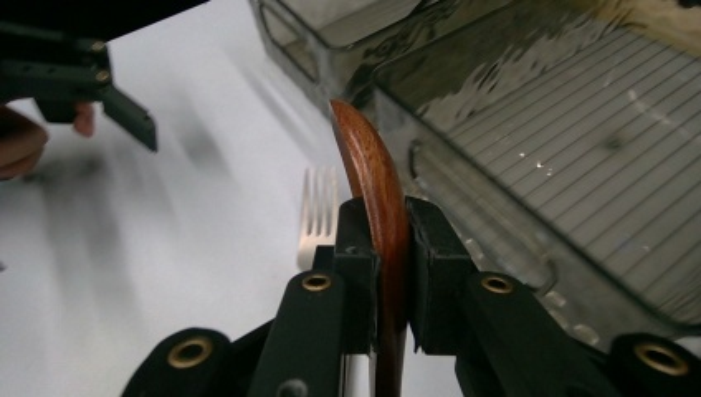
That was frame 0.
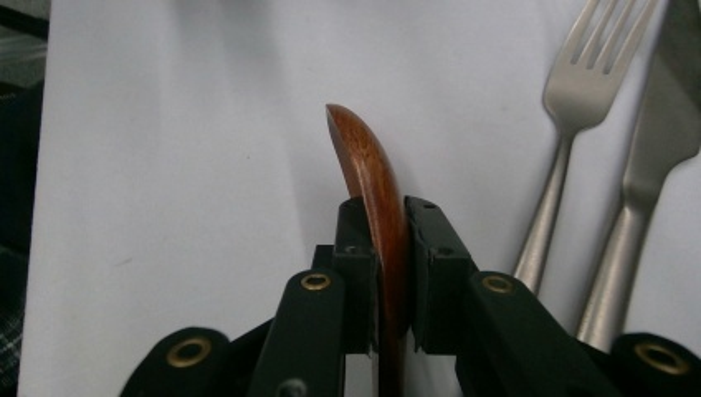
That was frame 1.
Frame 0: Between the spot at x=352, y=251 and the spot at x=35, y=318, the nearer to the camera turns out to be the spot at x=352, y=251.
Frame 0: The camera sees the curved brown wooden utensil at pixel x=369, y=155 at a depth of 87 mm.
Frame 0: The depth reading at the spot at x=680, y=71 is 254 mm.
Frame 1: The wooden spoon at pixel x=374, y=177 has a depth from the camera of 83 mm.
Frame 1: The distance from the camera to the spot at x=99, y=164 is 128 mm.
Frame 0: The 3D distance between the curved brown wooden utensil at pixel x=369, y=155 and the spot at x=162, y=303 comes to 179 mm.
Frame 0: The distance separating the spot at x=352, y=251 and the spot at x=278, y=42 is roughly 252 mm.
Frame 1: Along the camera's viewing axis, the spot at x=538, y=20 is 147 mm out.
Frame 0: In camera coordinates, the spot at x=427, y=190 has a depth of 187 mm.
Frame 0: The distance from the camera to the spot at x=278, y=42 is 280 mm.
